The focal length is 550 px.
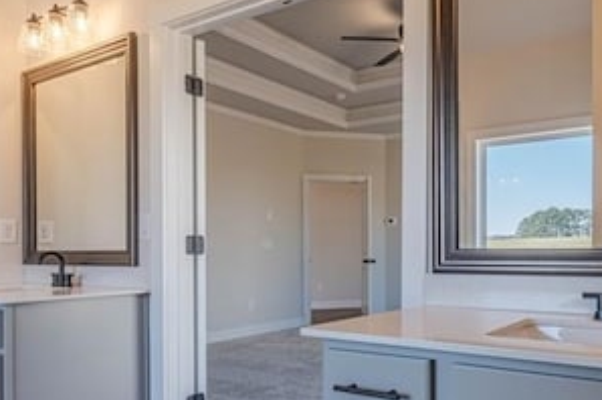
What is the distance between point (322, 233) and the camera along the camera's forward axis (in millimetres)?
8064

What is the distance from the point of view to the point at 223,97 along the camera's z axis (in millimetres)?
6162

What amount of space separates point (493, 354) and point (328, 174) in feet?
21.9

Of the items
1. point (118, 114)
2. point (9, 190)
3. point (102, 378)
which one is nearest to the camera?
point (102, 378)

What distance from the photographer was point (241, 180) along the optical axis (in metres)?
6.69

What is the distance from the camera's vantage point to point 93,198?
3003mm

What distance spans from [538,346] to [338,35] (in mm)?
4486

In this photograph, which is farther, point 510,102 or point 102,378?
point 102,378

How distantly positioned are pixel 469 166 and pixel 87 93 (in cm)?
214

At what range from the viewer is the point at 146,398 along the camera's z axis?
259 centimetres

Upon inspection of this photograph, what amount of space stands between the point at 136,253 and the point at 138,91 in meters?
0.74

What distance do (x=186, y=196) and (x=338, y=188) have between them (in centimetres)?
570

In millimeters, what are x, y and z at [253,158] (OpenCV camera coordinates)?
(-483, -462, 6855)

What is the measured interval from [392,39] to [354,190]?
3854mm

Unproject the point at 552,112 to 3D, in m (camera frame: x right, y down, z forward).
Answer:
(0.74, -0.26, 1.51)

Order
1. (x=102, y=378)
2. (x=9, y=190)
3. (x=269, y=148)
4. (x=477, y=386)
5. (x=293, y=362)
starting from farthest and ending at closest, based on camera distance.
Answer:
(x=269, y=148)
(x=293, y=362)
(x=9, y=190)
(x=102, y=378)
(x=477, y=386)

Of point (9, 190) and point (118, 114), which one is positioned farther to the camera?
point (9, 190)

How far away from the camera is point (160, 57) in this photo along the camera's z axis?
2.68m

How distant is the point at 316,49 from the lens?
548cm

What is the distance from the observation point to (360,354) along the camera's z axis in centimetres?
118

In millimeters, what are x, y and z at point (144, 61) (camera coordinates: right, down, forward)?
(-660, -608, 2781)

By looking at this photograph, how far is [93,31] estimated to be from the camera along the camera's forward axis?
10.2ft

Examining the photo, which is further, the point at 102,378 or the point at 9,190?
the point at 9,190
